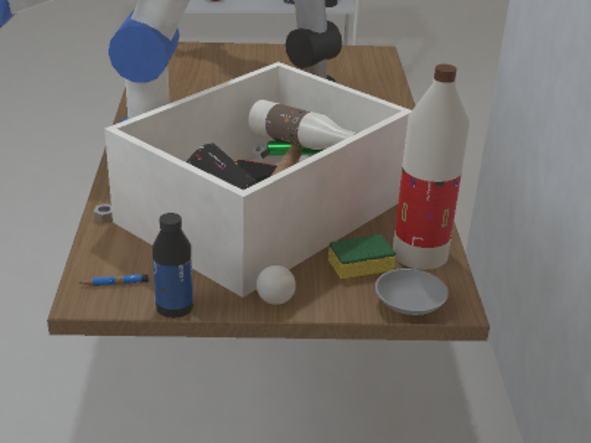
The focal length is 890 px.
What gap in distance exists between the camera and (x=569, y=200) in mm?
1714

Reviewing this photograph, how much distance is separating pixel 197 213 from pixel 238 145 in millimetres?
347

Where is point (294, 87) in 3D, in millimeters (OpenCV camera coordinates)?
(-3, -242, 1613)

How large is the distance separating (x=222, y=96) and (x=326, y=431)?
831mm

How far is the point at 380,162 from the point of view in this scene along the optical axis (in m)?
1.45

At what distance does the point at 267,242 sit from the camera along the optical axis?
1292 millimetres

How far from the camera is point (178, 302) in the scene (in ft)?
4.05

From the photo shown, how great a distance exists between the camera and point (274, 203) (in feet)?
4.16

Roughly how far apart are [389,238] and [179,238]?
401 millimetres

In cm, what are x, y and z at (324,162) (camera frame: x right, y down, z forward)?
(4.4, -8.8, 132.7)

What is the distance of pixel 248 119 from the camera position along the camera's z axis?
1.61 metres

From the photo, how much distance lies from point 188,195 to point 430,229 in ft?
1.20

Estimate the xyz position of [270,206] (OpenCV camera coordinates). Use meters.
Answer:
(-0.036, -0.022, 1.263)

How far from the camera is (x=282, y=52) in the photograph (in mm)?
2151

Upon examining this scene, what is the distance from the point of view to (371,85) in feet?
6.54

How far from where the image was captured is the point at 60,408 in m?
1.99
